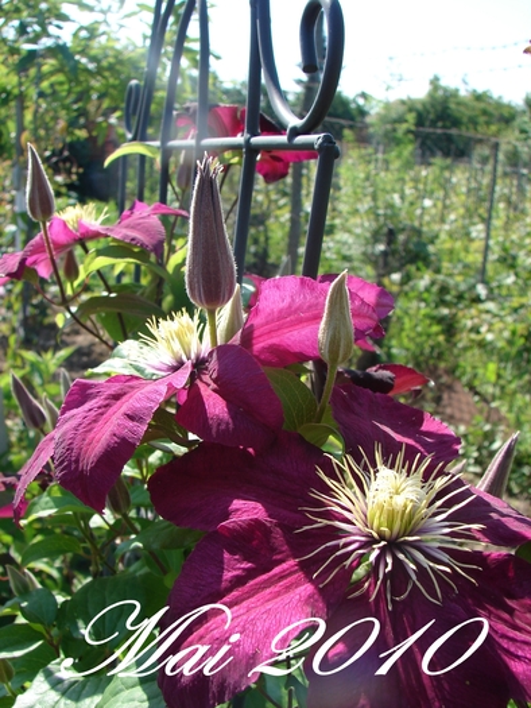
how far between the flower center with stamen at <392, 526> and the purple flower petal with ribbed texture at <301, 320> -> around 3.2 in
So is the clematis petal at <239, 483> further from the camera than 30 in, would you say? Yes or no? -> no
Estimate the true distance between the purple clematis flower at <196, 385> and the clematis petal at <239, 483>. -> around 1.5 in
Which has more distance from the camera: the purple clematis flower at <196, 385> or the spot at <47, 548>? -> the spot at <47, 548>
What's the range from the camera to the purple flower petal with ribbed texture at <301, 320>? -> around 13.8 in
